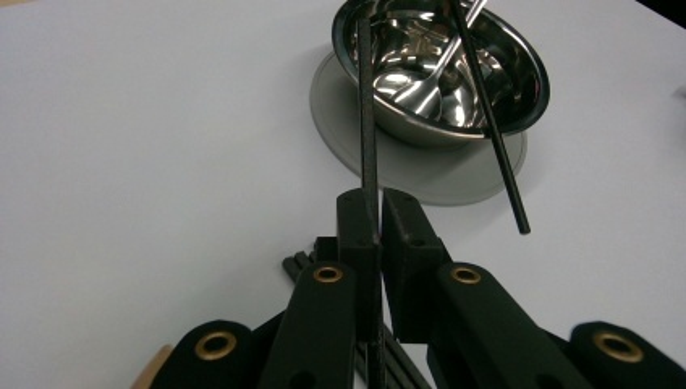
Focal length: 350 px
Between point 75,226 and the thin black stick at 368,122, the one that lies farther from the camera is point 75,226.
Point 581,85 is at a depth of 12.3 inches.
Behind point 426,170, at a greater camera distance, sits point 612,115, by 2.9 inches.
Between point 667,192 and point 343,300, the one that comes first in depth is point 343,300.
